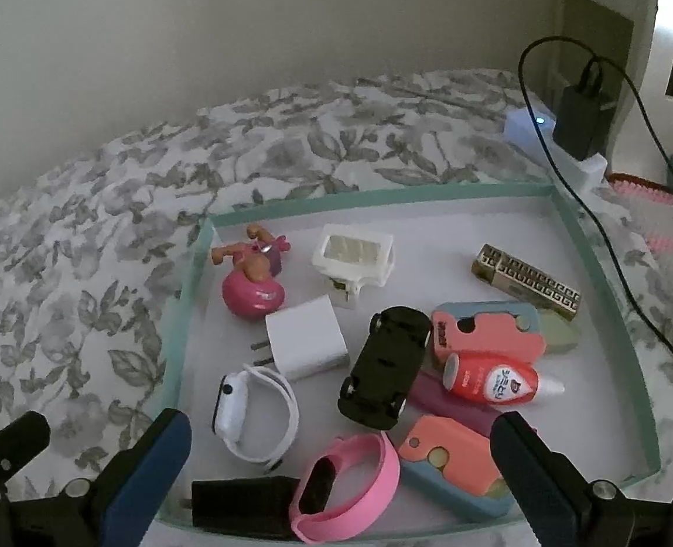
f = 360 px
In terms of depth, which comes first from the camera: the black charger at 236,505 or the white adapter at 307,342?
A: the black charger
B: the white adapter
A: the black charger
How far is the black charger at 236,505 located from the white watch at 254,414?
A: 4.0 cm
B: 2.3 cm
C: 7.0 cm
C: 7.0 cm
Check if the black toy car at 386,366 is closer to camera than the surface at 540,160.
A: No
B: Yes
B: Yes
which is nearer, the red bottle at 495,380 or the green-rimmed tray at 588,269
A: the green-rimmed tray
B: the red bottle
B: the red bottle
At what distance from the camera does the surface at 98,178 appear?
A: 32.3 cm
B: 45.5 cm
B: 45.5 cm
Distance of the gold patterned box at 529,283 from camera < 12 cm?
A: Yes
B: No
B: No
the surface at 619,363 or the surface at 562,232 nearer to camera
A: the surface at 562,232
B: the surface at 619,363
B: the surface at 619,363
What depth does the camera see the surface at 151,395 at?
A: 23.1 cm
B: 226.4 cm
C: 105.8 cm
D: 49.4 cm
A: 23.1 cm
